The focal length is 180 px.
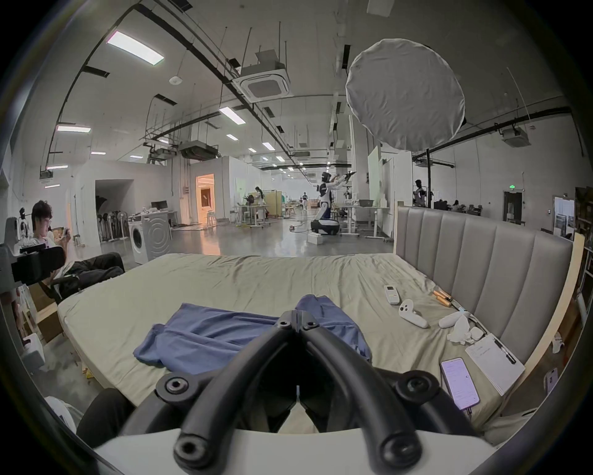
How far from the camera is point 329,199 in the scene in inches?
166.78

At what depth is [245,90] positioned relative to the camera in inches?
103.45

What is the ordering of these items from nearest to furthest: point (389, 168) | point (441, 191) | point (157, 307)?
point (157, 307), point (389, 168), point (441, 191)

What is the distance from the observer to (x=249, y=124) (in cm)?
639.2

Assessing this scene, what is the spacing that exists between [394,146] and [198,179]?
8224 mm

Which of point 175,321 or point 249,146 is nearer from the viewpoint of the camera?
point 175,321

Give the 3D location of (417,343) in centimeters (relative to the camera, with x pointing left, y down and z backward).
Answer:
(-34.7, 30.3, -36.5)

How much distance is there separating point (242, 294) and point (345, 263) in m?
0.636

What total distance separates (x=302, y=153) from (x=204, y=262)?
25.399ft

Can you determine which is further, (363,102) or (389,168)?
(389,168)

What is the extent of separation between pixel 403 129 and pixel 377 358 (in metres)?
1.331

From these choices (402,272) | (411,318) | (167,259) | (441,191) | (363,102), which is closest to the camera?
(411,318)

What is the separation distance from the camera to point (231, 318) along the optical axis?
534 mm

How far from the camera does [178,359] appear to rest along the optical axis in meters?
0.328

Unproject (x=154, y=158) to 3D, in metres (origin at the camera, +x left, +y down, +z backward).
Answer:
(6.197, -3.420, -5.451)

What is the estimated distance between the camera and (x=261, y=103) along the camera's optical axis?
19.045ft

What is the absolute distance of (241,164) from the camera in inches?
294.89

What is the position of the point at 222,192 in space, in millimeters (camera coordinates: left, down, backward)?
(3241, -1942, -7034)

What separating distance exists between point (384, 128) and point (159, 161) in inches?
353.49

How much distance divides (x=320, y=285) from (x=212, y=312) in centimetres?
48.1

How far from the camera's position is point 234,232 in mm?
5218

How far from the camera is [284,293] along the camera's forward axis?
0.728 m

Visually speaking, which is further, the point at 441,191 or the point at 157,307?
the point at 441,191
